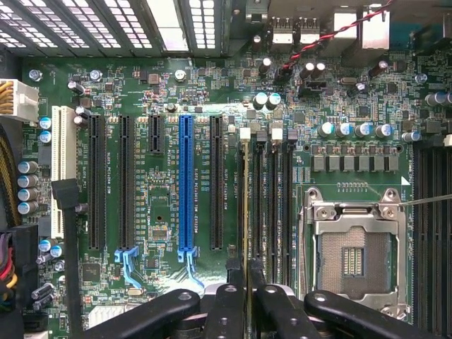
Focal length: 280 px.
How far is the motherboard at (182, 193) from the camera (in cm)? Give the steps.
Actual span ≈ 26.6 cm
Opposite edges: (31, 198), (412, 187)
Span in the image = sqrt((412 - 31)^2 + (198 - 187)^2) = 381 px
Distance = focal length * actual span / span in the image = 280 * 26.6 / 381 = 19.5 cm
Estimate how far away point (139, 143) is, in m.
0.193
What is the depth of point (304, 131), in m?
0.195
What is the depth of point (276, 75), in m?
0.189
